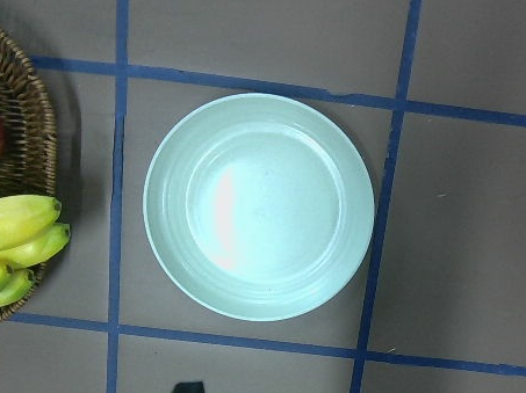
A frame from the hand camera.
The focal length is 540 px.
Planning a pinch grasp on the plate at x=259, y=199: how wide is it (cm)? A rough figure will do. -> Around 20 cm
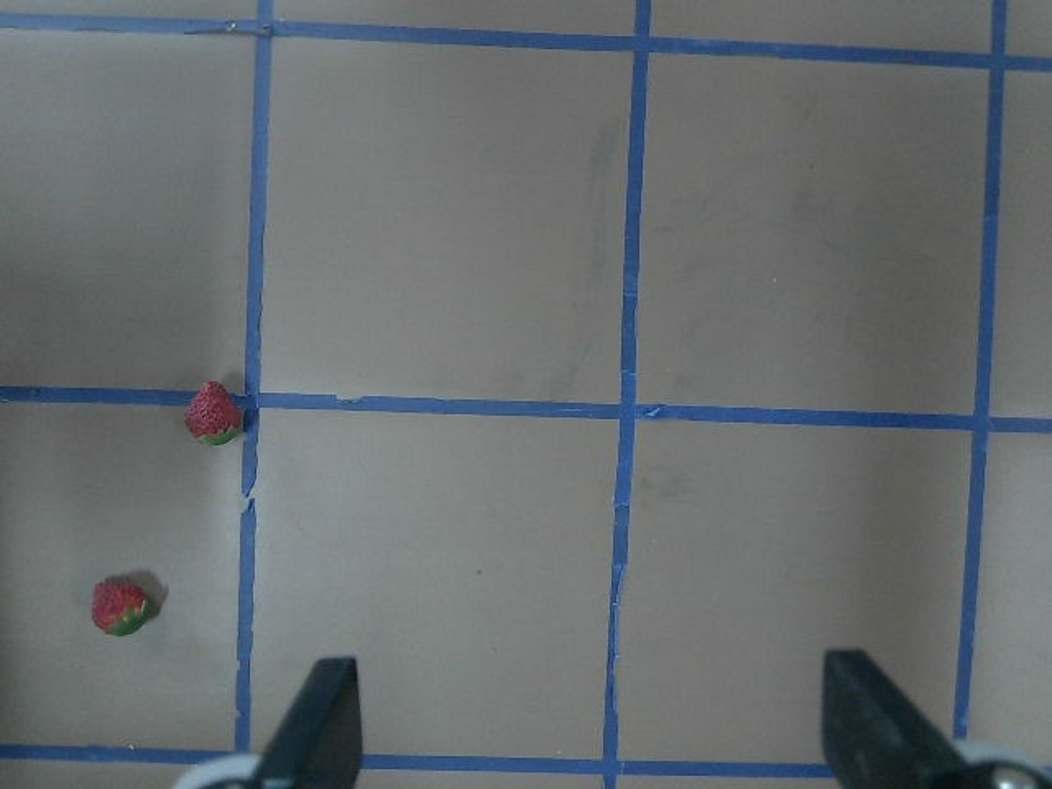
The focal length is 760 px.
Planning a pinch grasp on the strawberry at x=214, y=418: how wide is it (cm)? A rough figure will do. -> Around 3 cm
